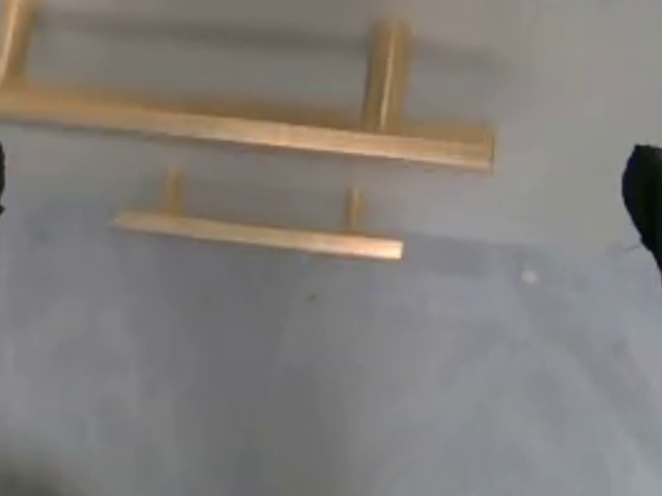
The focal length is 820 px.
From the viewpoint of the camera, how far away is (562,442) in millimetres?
620

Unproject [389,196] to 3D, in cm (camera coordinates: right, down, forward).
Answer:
(3.2, -3.0, 46.7)

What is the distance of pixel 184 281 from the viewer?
0.629 metres

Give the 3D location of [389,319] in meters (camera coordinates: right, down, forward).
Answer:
(0.043, 0.053, 0.630)

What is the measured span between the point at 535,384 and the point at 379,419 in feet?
0.385

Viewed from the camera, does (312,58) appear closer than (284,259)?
Yes

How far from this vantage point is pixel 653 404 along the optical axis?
0.628 metres

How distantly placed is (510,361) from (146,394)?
0.892ft

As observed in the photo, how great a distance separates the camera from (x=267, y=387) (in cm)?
61.8

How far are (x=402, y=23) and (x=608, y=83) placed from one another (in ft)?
0.270

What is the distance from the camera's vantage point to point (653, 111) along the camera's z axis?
0.307m

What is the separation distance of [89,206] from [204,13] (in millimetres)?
415

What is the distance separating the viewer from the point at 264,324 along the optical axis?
62.7cm

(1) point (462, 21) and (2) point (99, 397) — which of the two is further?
(2) point (99, 397)

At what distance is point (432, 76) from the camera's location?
0.940ft

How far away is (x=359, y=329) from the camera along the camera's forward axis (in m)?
0.629

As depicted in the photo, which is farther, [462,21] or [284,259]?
[284,259]

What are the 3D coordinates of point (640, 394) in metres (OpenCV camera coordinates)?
(0.224, 0.106, 0.628)

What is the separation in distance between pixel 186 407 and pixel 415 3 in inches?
17.42

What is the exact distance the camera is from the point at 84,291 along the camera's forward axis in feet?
2.044

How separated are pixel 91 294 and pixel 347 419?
21.5 cm
